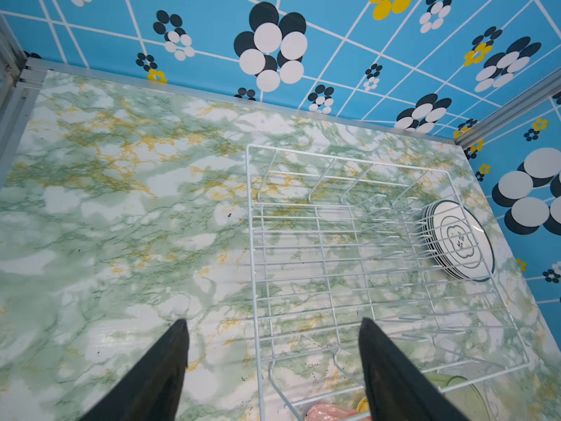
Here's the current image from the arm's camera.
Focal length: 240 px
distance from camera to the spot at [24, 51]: 396 mm
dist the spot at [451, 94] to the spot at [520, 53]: 146 mm
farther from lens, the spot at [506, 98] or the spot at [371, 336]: The spot at [506, 98]
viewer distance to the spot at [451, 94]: 645 mm
